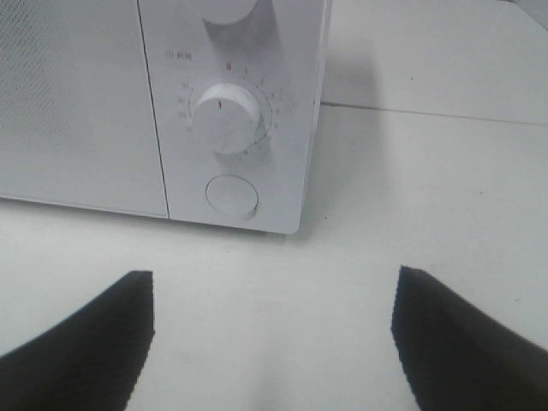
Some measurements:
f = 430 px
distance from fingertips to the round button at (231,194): 0.17 meters.
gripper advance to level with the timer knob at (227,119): 0.13 meters.
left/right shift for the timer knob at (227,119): Left: 0.02 meters.
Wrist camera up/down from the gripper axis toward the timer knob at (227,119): Up.
